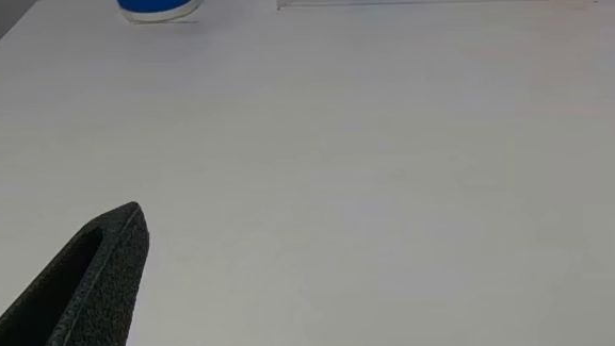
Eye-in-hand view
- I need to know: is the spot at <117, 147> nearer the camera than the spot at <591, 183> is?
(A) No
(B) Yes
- A
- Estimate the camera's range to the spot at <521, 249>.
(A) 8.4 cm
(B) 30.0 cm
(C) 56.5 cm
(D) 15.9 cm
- B
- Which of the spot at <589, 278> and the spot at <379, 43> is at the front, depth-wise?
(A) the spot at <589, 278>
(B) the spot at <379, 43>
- A
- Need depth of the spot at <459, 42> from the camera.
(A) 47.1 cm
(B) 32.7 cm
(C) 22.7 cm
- A
